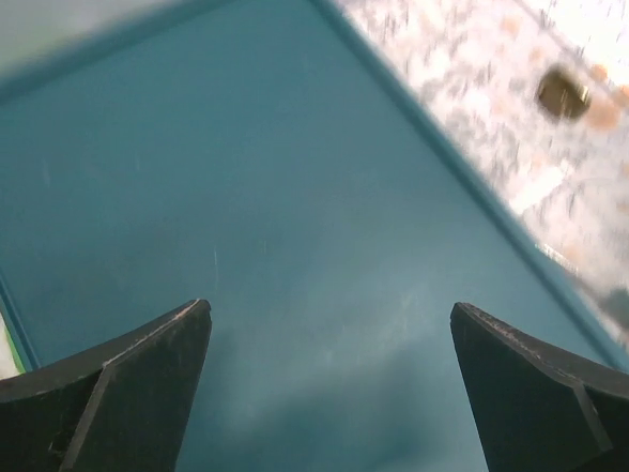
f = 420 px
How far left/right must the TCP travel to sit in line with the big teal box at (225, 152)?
Roughly 57 millimetres to the left.

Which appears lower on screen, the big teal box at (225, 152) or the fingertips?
In the image, the fingertips appear lower than the big teal box at (225, 152).

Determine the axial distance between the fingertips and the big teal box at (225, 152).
Estimated 104 millimetres.

